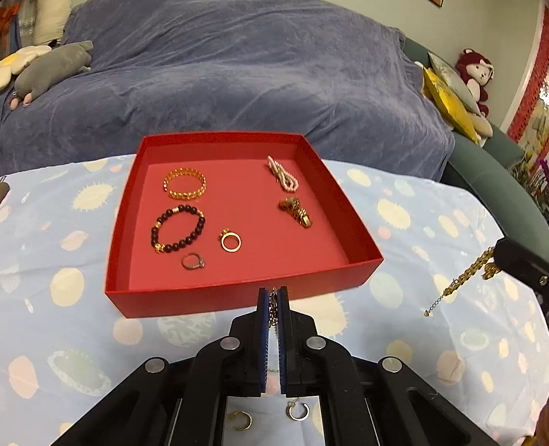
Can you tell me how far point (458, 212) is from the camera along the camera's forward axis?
417 mm

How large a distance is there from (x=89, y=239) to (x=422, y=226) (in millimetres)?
472

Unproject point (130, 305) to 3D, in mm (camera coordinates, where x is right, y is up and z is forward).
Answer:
(-113, -63, 158)

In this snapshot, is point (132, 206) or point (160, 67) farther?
point (160, 67)

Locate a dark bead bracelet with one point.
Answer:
(178, 230)

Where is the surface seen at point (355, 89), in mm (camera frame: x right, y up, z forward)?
(346, 582, 895)

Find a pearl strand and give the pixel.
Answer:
(283, 174)

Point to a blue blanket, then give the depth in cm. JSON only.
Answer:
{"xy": [234, 71], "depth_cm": 76.2}

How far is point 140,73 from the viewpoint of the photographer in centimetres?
70.2

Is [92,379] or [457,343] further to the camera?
[457,343]

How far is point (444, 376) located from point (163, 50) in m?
1.32

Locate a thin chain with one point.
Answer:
[272,313]

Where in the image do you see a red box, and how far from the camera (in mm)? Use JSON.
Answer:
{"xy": [234, 298], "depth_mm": 184}

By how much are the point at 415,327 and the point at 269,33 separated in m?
1.21

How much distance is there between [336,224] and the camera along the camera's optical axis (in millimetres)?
287

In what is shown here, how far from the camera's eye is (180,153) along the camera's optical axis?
326 millimetres

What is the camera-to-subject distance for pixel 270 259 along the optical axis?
25.0cm

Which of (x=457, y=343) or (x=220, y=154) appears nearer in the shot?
(x=457, y=343)

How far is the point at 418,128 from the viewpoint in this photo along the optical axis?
87.3cm

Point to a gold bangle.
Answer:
[184,183]

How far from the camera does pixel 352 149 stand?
2.755 ft

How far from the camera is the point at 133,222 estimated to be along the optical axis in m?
0.24

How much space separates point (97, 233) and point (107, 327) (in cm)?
11.5
